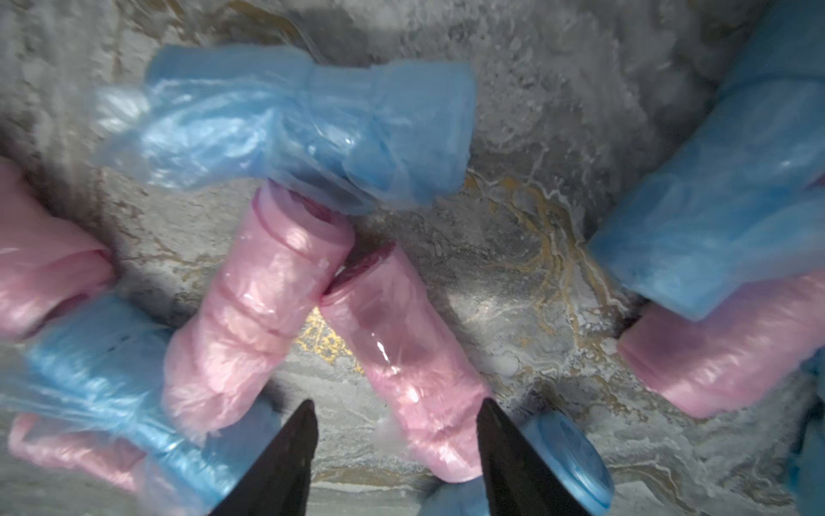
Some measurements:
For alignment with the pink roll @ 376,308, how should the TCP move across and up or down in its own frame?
left by 0.9 centimetres / up by 2.4 centimetres
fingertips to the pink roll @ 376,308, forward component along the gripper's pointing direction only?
approx. 2.3 centimetres
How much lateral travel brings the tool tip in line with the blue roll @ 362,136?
left by 1.2 centimetres
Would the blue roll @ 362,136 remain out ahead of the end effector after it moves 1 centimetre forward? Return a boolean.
true
